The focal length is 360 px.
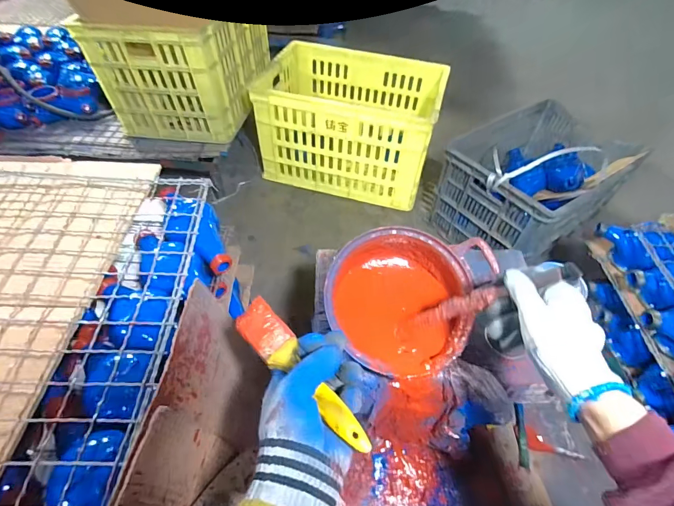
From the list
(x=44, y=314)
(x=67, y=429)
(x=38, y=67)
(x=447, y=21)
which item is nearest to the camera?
(x=67, y=429)

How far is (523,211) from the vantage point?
817 mm

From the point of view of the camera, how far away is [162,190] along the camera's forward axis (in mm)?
590

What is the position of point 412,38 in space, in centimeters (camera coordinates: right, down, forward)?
(50.3, -143.0, 243.4)

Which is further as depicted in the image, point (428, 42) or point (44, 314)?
point (428, 42)

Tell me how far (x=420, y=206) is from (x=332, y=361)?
90.9cm

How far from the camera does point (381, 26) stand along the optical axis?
8.069 feet

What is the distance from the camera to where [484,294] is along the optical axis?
1.368ft

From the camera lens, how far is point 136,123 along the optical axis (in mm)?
1072

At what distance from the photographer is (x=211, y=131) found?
3.468 ft

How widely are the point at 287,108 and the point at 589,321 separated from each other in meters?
0.89

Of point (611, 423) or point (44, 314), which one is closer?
point (611, 423)

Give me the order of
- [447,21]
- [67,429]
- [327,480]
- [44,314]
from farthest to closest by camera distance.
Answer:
1. [447,21]
2. [44,314]
3. [67,429]
4. [327,480]

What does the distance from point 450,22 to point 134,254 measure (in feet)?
8.21

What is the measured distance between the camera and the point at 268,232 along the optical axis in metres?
1.04

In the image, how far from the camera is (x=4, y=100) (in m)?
1.11

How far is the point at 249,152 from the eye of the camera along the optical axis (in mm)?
1326

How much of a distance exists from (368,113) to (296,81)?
421 mm

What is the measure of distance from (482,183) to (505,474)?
613mm

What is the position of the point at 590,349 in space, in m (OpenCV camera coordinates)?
(0.226, 0.086, 0.326)

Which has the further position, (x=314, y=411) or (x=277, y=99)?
(x=277, y=99)

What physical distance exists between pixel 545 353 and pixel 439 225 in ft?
2.50

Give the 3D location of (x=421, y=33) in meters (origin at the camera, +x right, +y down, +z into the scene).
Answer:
(0.557, -1.441, 2.392)
